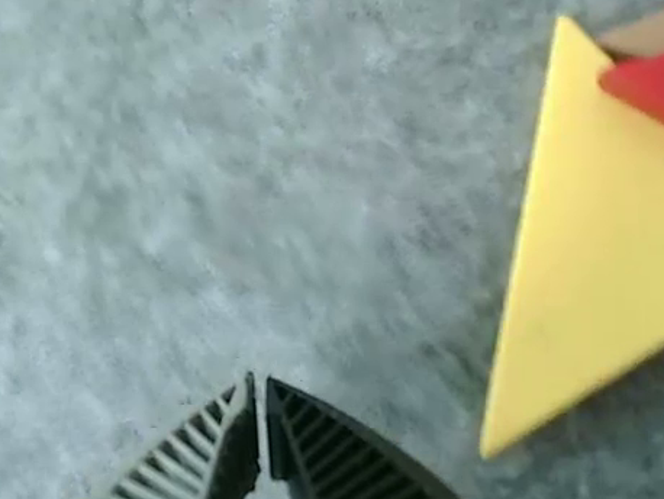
Input: What's the straight distance from point (280, 119) over to point (463, 23) (mm)? Return JSON.
Output: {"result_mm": 42}
Input: Point (280, 119): more than 70mm from the lens or not? Return JSON.
Output: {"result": true}
Input: How far does the camera sit from point (289, 424) (mm)? Return JSON.
Output: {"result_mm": 107}
Input: What is the direct line distance between point (289, 424) and point (155, 479) (mm)? Return JSON.
Output: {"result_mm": 25}
Input: How far back from the lens is point (29, 287) (mm)? Return JSON.
Output: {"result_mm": 154}
Input: Point (155, 479) — depth (mm)? Return JSON.
Output: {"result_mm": 89}
Input: In three-dimensional space, how far apart are point (29, 480) and point (29, 287) (mm)? Return JSON.
Output: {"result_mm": 44}
Input: Compute the depth of point (457, 316) in camera coordinates. Report lengths in mm. Return JSON.
Output: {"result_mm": 131}
